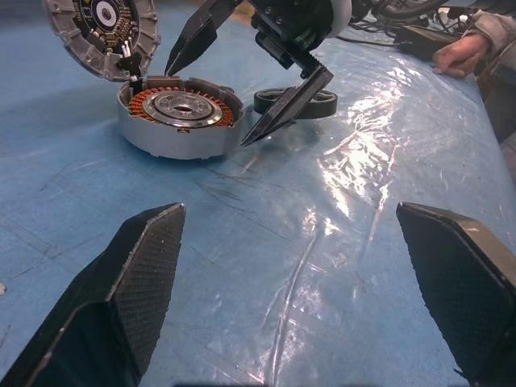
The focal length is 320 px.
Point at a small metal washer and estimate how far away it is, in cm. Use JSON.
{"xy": [181, 109], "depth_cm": 23.2}
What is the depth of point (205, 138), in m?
0.216
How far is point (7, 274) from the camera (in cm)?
14.3
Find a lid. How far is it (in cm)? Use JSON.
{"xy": [97, 30], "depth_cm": 20.6}
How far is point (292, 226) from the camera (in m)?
0.212
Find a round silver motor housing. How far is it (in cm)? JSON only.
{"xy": [164, 140], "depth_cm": 21.0}
